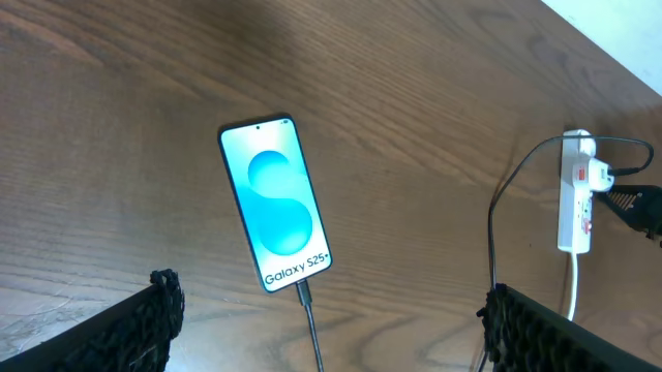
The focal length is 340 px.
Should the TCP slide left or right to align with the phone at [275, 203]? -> left
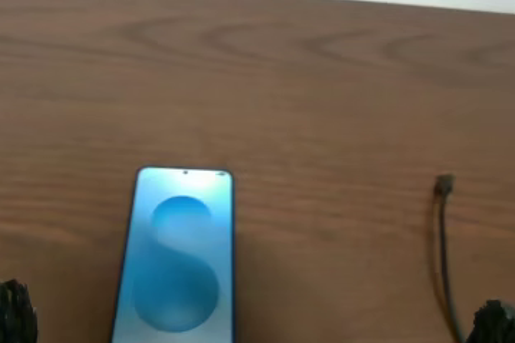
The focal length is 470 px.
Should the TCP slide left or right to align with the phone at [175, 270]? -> left
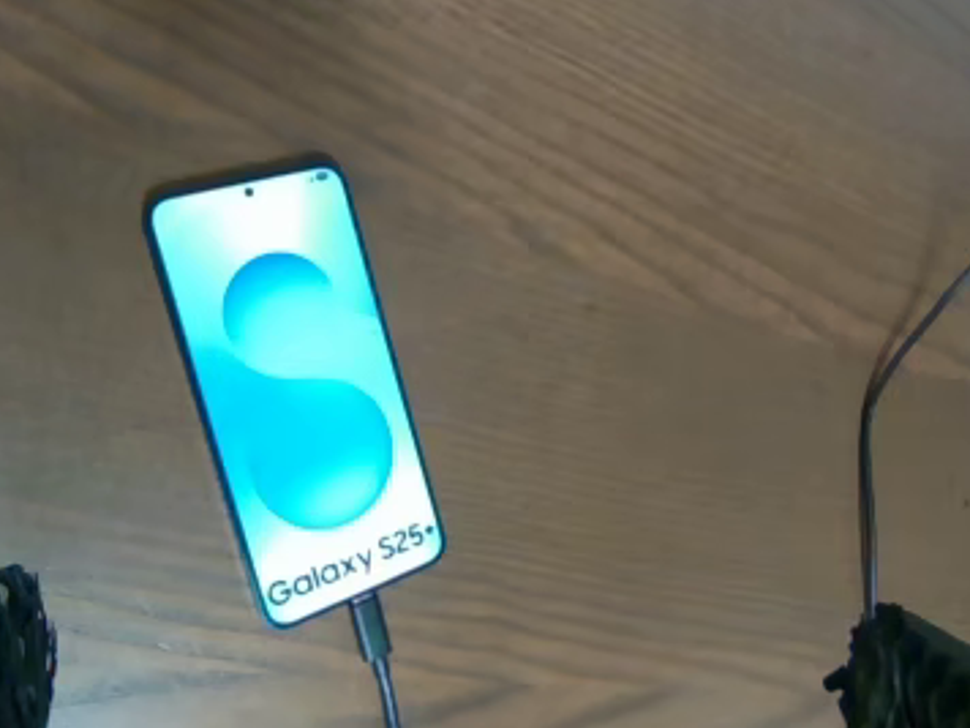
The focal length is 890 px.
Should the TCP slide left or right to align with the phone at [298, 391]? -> left
